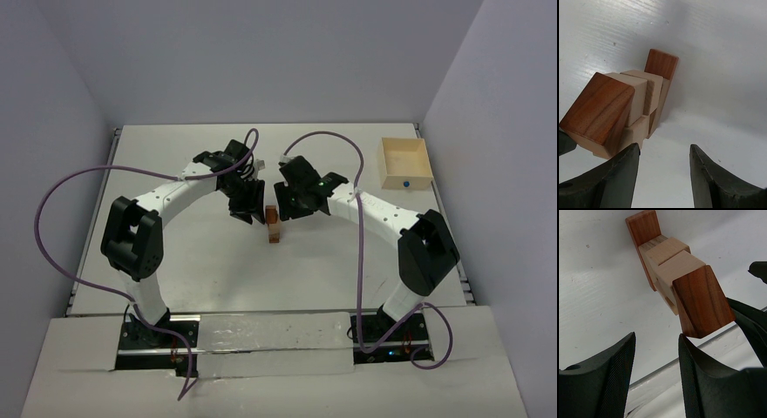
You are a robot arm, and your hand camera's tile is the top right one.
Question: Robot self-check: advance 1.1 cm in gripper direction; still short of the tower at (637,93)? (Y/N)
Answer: Y

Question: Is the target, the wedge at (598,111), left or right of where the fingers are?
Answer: left

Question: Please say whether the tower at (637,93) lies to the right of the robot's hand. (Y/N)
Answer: N

